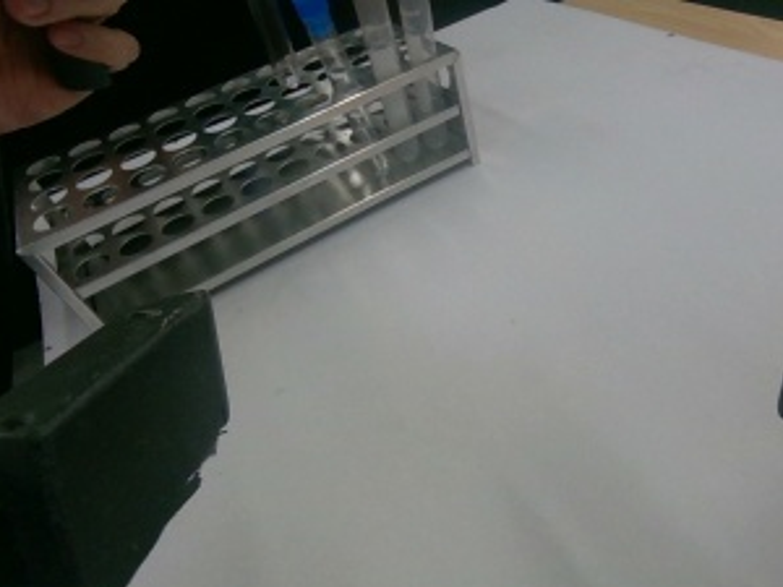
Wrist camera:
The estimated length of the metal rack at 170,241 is 24.2 cm.
